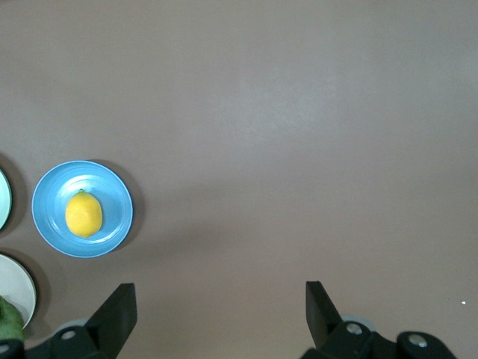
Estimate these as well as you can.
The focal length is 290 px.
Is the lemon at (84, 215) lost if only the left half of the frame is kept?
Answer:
no
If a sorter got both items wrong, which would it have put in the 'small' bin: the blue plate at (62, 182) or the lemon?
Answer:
the blue plate
